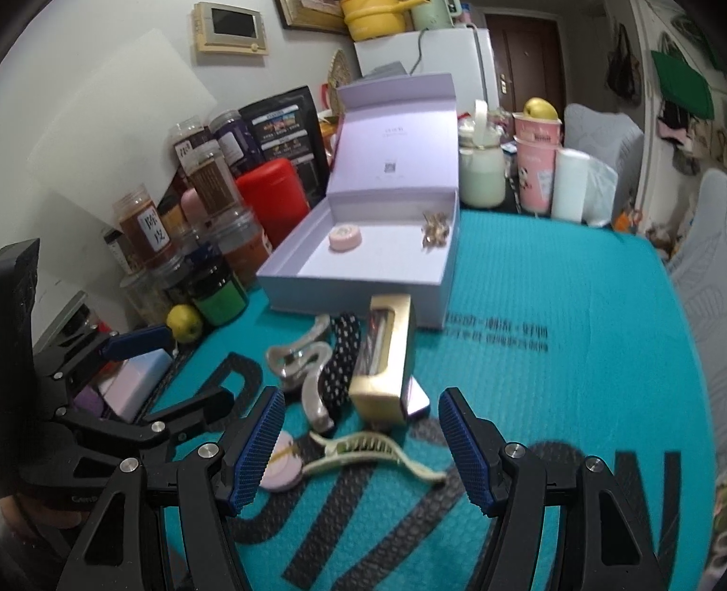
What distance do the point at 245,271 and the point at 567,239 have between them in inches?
18.95

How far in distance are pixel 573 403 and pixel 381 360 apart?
0.18 m

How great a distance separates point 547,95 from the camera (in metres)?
2.43

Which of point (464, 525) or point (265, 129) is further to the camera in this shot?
point (265, 129)

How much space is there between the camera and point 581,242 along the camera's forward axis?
347mm

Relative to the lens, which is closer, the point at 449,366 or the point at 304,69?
the point at 449,366

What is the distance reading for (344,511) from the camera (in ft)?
0.58

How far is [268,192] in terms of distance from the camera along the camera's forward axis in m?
0.41

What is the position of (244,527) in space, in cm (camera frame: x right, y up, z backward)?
(-9.8, -18.7, -16.8)

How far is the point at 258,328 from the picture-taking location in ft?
1.17

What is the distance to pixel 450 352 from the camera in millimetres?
269

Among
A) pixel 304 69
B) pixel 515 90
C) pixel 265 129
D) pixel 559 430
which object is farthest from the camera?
pixel 515 90

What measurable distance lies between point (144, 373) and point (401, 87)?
0.63 meters

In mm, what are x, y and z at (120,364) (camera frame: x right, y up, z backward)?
(-369, -98, -322)

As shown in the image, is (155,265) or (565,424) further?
(155,265)

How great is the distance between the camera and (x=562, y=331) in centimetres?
25.2

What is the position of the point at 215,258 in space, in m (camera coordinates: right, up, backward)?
(-0.205, 0.053, -0.369)

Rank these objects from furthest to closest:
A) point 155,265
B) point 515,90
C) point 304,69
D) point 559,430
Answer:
1. point 515,90
2. point 304,69
3. point 155,265
4. point 559,430

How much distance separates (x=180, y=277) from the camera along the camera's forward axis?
36.4 cm

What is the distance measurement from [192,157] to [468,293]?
0.40 metres

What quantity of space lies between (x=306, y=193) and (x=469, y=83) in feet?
2.68

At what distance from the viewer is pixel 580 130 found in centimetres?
58.7

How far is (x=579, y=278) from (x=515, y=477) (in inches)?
13.47
